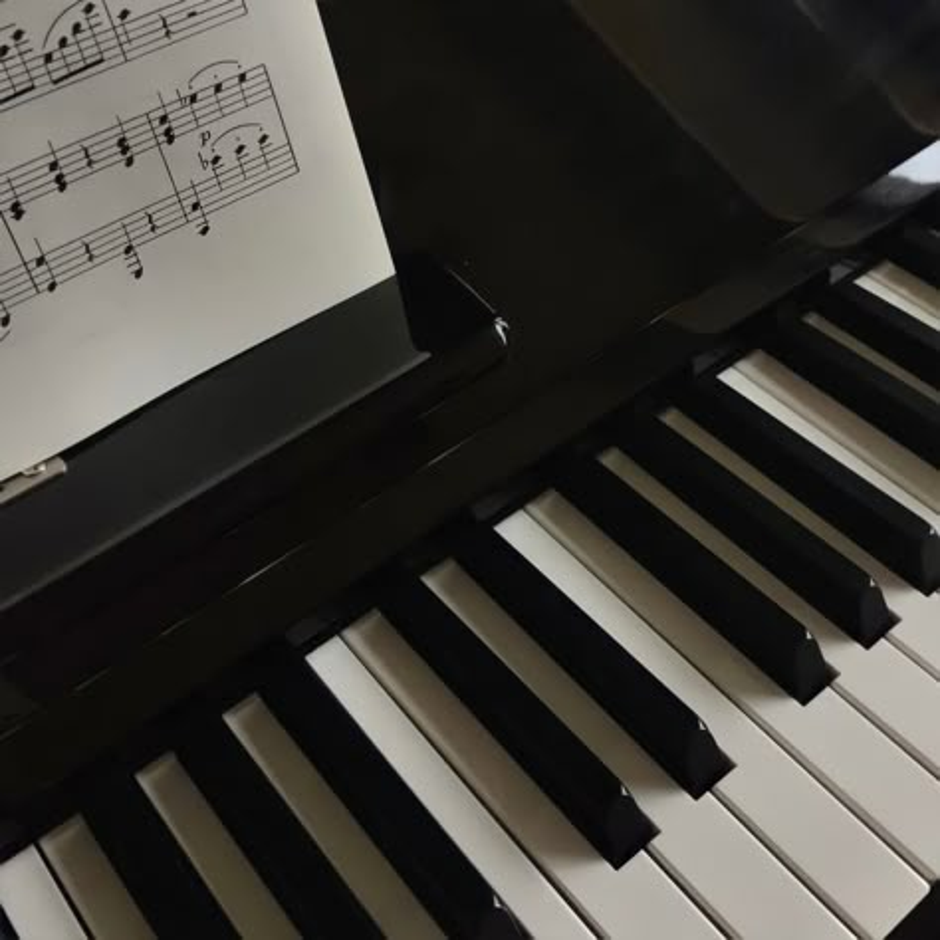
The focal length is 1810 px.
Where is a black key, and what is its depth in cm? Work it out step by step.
Position in the image: (520, 722)
Endpoints: (389, 586), (639, 849)
Apparent span = √((639 - 389)² + (849 - 586)²) = 363 px
Actual span ≈ 8.3 cm
Distance from the camera = focal length · actual span / apparent span = 1810 · 8.3 / 363 = 41.4 cm
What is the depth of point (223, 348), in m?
0.38
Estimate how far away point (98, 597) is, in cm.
37.6
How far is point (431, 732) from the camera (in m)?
0.42
